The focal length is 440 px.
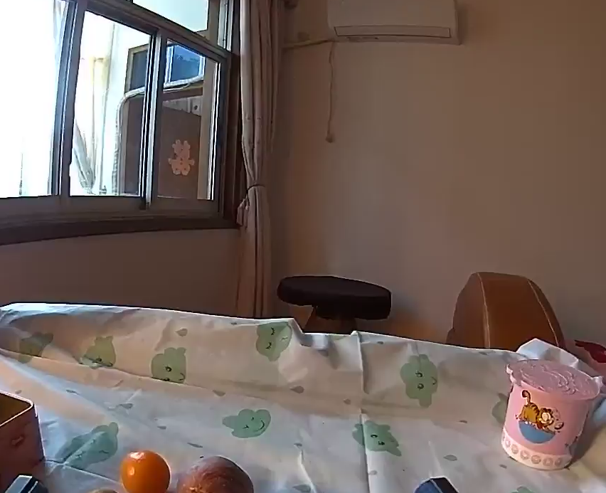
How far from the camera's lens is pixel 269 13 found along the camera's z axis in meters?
2.461

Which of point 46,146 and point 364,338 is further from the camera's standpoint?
point 46,146

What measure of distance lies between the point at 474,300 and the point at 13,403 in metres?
1.531

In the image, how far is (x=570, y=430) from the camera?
332mm

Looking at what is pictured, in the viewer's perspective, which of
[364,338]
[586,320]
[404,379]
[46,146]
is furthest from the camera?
[586,320]

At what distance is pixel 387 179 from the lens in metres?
2.571

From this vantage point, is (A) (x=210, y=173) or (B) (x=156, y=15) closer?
(B) (x=156, y=15)

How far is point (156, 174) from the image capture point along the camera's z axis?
1.986m

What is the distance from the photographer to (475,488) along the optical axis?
30.5 centimetres

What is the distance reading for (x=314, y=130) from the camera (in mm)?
2718

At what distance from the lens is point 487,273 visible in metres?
1.524

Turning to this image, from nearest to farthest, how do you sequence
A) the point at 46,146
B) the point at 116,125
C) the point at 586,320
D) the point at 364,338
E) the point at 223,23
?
the point at 364,338 → the point at 46,146 → the point at 116,125 → the point at 586,320 → the point at 223,23

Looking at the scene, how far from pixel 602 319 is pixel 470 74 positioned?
1573 mm

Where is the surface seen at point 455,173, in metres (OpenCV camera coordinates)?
(0.886, -0.452, 2.425)

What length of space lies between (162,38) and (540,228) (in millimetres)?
2204

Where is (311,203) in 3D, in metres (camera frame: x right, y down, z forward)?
(0.055, -0.269, 2.749)

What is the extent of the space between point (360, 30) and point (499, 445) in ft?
8.639

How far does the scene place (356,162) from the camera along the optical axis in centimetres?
263.4

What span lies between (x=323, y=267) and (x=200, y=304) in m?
0.840

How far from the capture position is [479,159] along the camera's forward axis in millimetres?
2368

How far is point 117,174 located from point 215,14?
1.356 metres

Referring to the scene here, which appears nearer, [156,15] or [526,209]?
[156,15]

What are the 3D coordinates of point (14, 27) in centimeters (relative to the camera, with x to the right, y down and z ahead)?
(-97.7, -89.7, 121.8)
